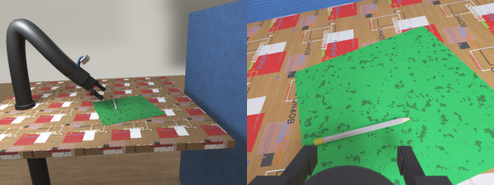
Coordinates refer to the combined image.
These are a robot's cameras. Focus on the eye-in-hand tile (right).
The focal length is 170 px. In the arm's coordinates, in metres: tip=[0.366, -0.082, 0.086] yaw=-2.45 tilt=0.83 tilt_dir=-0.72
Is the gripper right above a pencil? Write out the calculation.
Pencil: pixel (360, 130)
Going straight down, the gripper lands at: (367, 169)
Offset right in the image ~ -0.008 m
Offset up in the image ~ 0.045 m
Image right, in the arm's axes = (cos(yaw), sin(yaw)) = (cos(-2.45), sin(-2.45)) = (-0.770, -0.638)
Image up, in the arm's axes = (-sin(yaw), cos(yaw)) = (0.638, -0.770)
Move = offset right * image right + offset up * image up = -0.008 * (-0.770, -0.638) + 0.045 * (0.638, -0.770) = (0.035, -0.030) m
Target = tip + move = (0.366, -0.082) + (0.035, -0.030) = (0.401, -0.112) m
Length of the move = sqrt(0.035**2 + (-0.030)**2) = 0.046 m
Lined up (within 0.02 m)? 0.046 >= 0.02, so no
